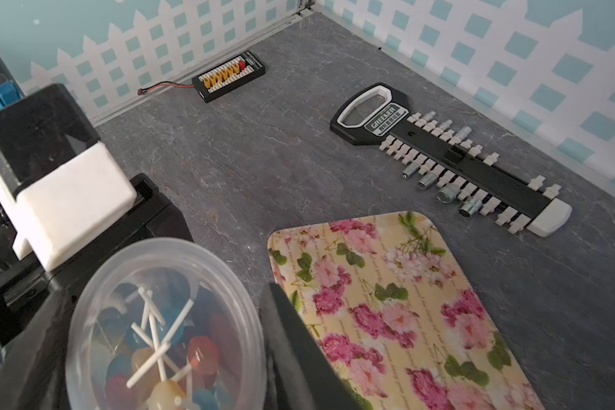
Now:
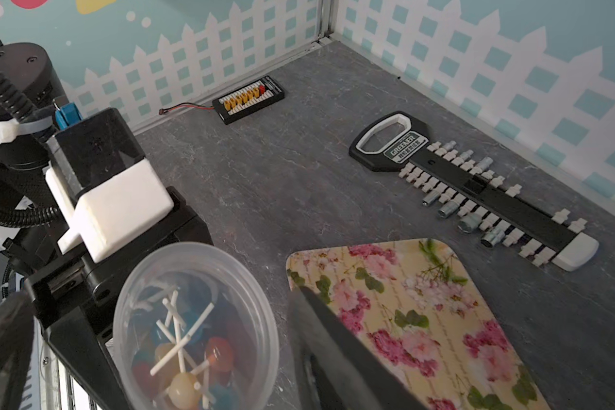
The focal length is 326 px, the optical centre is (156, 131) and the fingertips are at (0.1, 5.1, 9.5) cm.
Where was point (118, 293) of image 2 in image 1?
[73, 308]
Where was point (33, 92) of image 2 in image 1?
out of view
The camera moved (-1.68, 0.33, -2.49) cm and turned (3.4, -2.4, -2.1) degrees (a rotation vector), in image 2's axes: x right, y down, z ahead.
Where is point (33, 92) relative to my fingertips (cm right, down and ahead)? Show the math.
In image 1: out of view, so can't triangulate
Depth by eye: about 18.6 cm
Right of the camera = (x - centre x) * depth / focal length = (33 - 156) * 18.6 / 326 = -7.0 cm
Down from the camera = (y - centre y) * depth / focal length = (92 - 131) * 18.6 / 326 = -2.2 cm
Offset = (right, down, depth) - fingertips = (-7.0, -2.2, 18.6) - (0.1, 5.1, 9.5) = (-7.1, -7.3, 9.1) cm
Between the fingers? no
